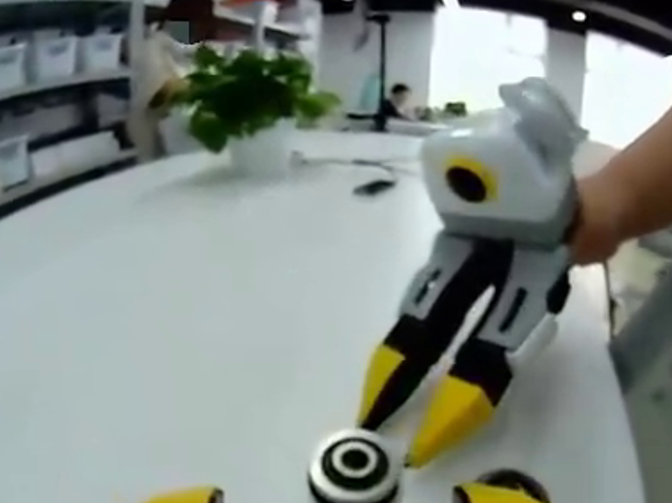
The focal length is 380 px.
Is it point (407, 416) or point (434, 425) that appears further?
point (407, 416)

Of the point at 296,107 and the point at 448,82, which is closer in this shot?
the point at 296,107

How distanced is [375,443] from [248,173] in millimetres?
731

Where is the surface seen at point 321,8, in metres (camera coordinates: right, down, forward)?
(-0.182, -3.347, 4.392)

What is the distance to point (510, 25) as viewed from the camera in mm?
4040

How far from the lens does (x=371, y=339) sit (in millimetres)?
269

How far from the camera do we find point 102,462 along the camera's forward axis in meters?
0.154

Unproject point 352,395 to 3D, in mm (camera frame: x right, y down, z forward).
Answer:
(10, 86, 216)

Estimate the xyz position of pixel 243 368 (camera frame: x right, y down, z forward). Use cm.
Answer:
(-6.2, 7.6, 23.7)

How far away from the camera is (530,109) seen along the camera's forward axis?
157mm

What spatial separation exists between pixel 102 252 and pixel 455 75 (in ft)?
16.175

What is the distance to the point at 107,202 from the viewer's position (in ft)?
2.252

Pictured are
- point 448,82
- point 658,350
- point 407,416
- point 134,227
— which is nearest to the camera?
point 407,416

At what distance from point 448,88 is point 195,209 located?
4691 millimetres

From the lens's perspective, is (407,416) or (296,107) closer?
(407,416)

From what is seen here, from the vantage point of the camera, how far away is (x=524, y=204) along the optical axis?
16.7cm

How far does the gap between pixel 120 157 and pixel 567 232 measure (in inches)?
103.08

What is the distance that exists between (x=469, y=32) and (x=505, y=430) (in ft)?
17.520

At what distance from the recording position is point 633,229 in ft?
0.697

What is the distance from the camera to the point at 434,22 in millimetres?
4302

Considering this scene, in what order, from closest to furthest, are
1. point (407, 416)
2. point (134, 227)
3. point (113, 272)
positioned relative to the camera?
point (407, 416) → point (113, 272) → point (134, 227)

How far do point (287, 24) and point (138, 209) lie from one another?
4.040 meters

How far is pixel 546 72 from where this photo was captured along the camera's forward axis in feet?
13.345
